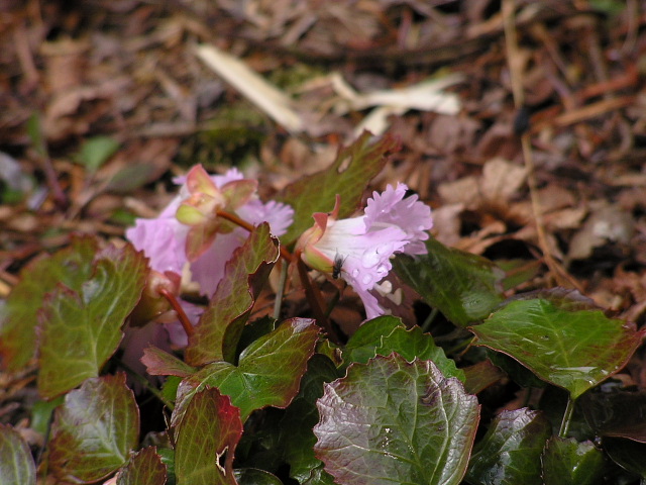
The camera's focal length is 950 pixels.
1. Which of these two is further from the camera: the pale pink flower at (221, 248), the green leaf at (559, 342)?
The pale pink flower.
2. The pale pink flower at (221, 248) width? Round it.
0.05 m.
3. How far is it from the reddish flower stem at (250, 228) over to the frilled petal at (401, 215)? Round it.
0.04 m.
